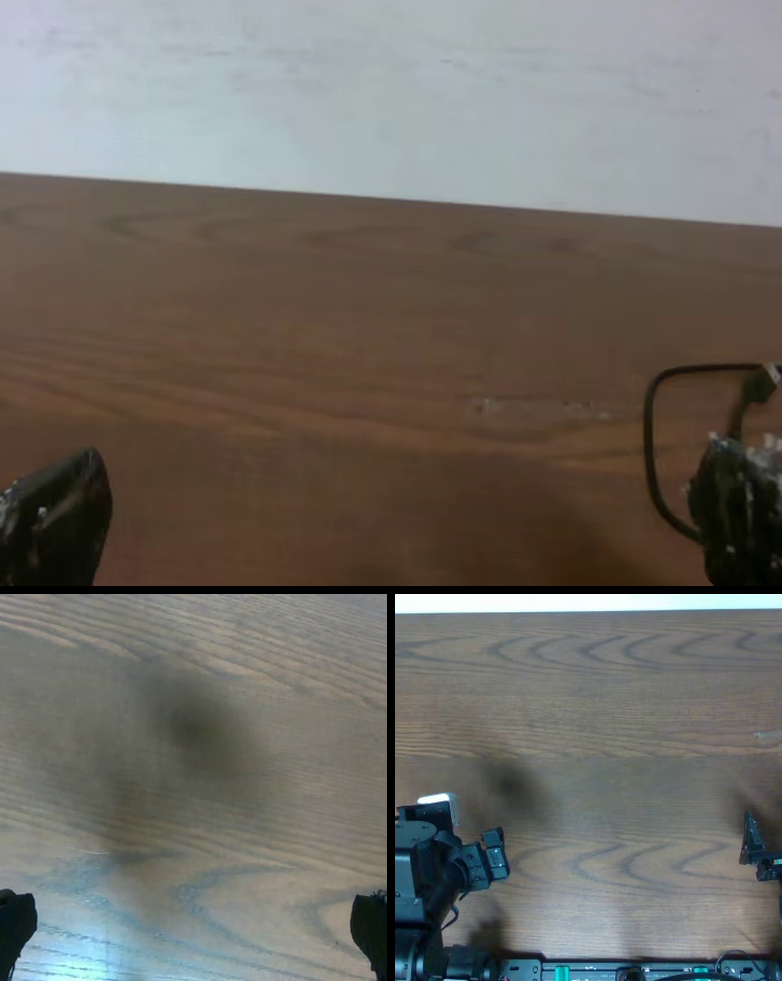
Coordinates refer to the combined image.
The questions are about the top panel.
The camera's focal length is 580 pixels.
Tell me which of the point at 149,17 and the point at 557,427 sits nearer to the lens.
the point at 557,427
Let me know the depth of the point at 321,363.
approximately 38.4 cm
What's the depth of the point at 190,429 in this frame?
approximately 33.0 cm
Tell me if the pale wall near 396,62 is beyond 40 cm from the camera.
yes
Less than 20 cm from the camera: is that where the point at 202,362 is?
no
